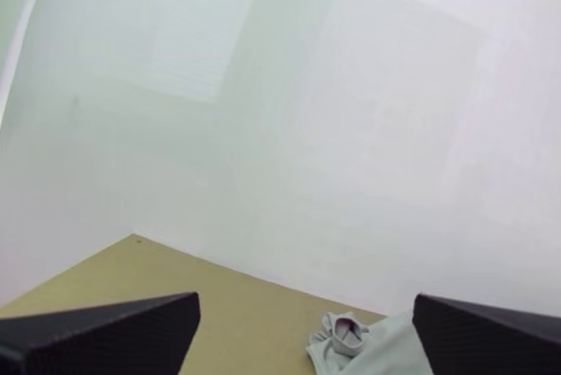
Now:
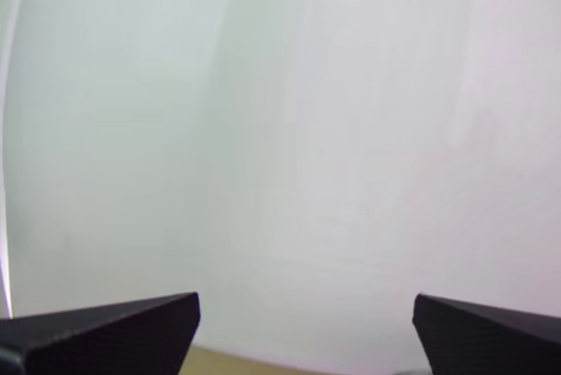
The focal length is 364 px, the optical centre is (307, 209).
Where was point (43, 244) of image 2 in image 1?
[41, 123]
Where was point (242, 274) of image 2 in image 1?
[271, 163]
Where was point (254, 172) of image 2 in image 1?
[302, 50]
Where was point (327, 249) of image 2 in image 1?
[371, 143]
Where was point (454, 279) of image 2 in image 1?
[500, 202]
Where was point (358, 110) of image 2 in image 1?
[409, 9]
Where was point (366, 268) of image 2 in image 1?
[411, 172]
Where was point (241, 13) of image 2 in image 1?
out of view
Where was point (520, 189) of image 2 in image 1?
[557, 116]
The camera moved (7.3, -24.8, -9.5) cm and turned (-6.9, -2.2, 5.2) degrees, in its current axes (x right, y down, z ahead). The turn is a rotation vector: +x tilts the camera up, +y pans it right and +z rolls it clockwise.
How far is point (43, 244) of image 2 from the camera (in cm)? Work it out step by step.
In image 1: (41, 123)
Lens distortion: too large to triangulate
Estimated depth ≈ 61.1 cm
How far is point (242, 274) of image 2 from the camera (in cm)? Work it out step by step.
In image 1: (271, 163)
Lens distortion: small
Corrected for the turn = (271, 163) rotated by (6.9, 2.2, -5.2) degrees = (278, 121)
Parallax in y = 121 − 274 = -153 px
Pixels from centre = 121 − 209 = -88 px
Depth = (focal length × move down − pixels from centre × move ahead) ÷ parallax = (364 × (-24.8) − (-88) × (-9.5)) ÷ (-153) = (-9027.2 − 836) ÷ (-153) = -9863.2 ÷ (-153) = 64.5 cm
